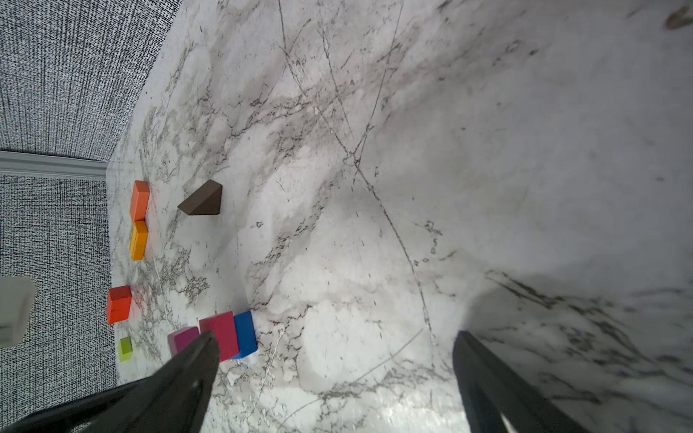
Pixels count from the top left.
Which lies at the greater depth: the spot at (602, 92) or the tower at (224, 334)?
Answer: The tower at (224, 334).
Could you figure out which of the spot at (259, 419) and the spot at (77, 104) is farther away?
Answer: The spot at (77, 104).
Which is the closer of the two, the spot at (144, 63) or the spot at (270, 283)?
Answer: The spot at (270, 283).
Please tell me the depth of the blue block at (245, 334) as seen from the camera.
Answer: 19.3 cm.
Need depth of the spot at (613, 379) from the camera.
Answer: 7.5 cm.
Say the depth of the spot at (597, 93).
Answer: 7.6 cm.
Compute the norm of the vector from the blue block at (245, 334) to the spot at (613, 379).
Answer: 20.2 cm.
